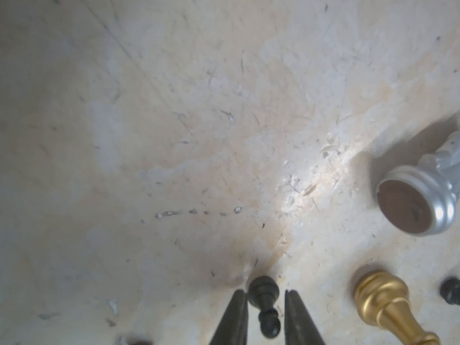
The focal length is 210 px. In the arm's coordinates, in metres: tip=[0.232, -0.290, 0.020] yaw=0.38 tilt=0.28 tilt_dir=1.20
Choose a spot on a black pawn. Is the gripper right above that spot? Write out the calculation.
Black pawn: at (263, 305)
Where the gripper would land: (258, 293)
Error right in the image ≈ 0.001 m
Error up in the image ≈ -0.003 m
Image right, in the arm's axes = (cos(yaw), sin(yaw)) = (cos(0.38), sin(0.38)) = (0.929, 0.371)
Image up, in the arm's axes = (-sin(yaw), cos(yaw)) = (-0.371, 0.929)
Move = error right × image right + error up × image up = 0.001 × (0.929, 0.371) + (-0.003) × (-0.371, 0.929) = (0.002, -0.002) m
Goal = tip + move = (0.232, -0.290) + (0.002, -0.002) = (0.234, -0.292) m
Length of the move = √(0.002² + (-0.002)²) = 0.003 m
Lined up (within 0.02 m)? 0.003 < 0.02, so yes
